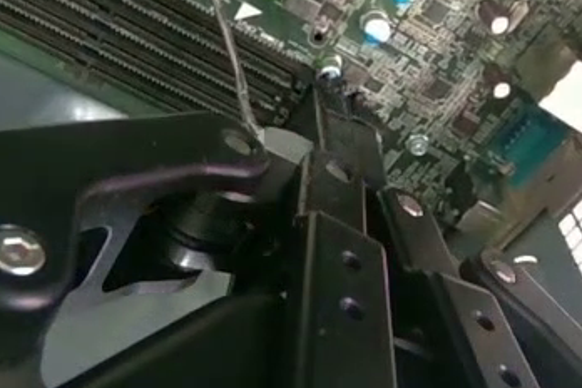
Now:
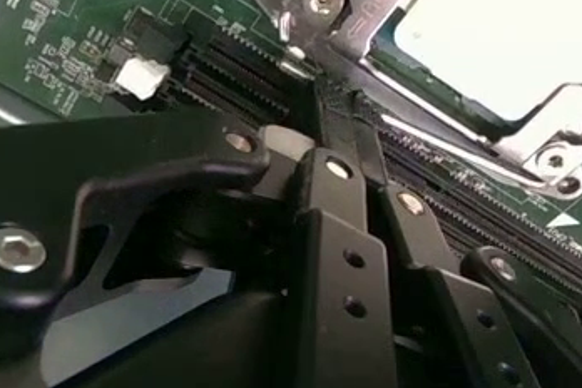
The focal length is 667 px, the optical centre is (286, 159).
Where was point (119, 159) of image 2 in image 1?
on the gripper
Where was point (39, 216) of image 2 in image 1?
on the gripper
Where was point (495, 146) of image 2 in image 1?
out of view
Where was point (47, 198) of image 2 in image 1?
on the gripper
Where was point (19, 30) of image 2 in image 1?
out of view
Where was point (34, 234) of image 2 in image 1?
on the gripper
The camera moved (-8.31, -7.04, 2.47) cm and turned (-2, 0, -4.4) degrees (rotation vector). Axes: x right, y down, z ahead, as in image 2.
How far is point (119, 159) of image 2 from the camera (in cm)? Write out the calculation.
Match in image 1: it moves with the camera, so can't triangulate
Estimated depth ≈ 9.1 cm
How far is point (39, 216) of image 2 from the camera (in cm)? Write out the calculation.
Match in image 1: it moves with the camera, so can't triangulate
Estimated depth ≈ 7.5 cm
